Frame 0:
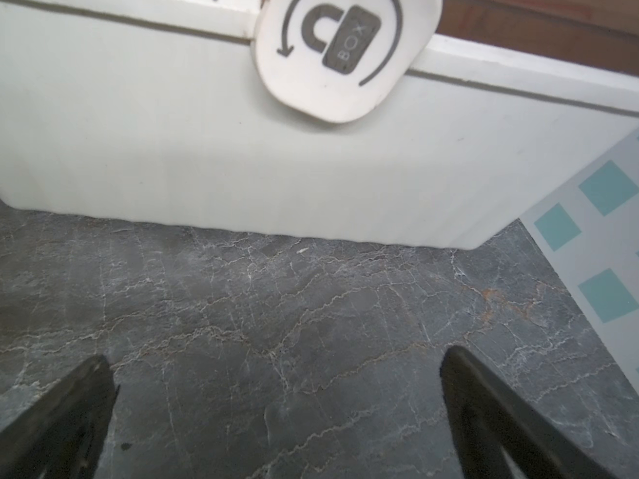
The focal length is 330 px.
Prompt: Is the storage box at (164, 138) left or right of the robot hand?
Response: Left, no doubt.

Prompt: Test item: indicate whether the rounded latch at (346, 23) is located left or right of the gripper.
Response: Right, that's it.

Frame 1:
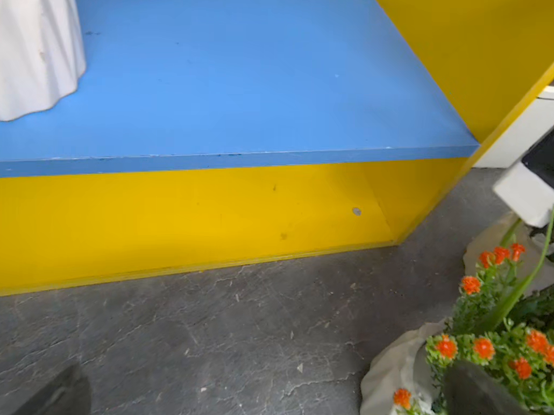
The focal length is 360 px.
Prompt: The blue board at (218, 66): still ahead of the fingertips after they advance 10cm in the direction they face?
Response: Yes.

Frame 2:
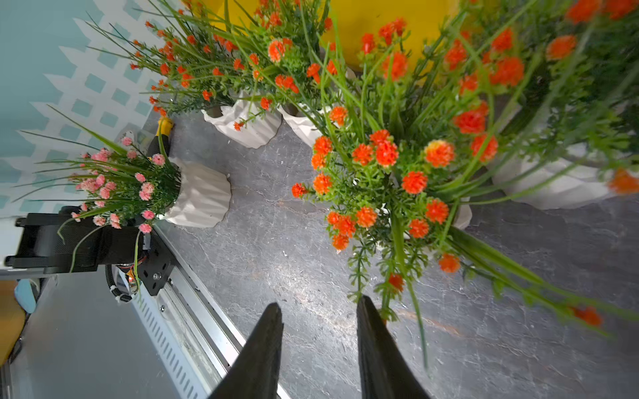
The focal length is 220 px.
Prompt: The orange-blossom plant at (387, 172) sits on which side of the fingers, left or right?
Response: Right, I think.

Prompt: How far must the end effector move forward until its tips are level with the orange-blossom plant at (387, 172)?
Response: Around 3.1cm forward.

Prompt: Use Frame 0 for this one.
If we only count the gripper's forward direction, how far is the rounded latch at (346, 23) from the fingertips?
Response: 5.3cm forward.

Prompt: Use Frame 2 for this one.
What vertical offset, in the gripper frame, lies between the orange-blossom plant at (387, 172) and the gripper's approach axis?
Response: Jog 5.1cm up.

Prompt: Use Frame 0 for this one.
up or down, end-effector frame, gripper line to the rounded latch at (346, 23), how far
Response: 8.7cm up in the wrist view.

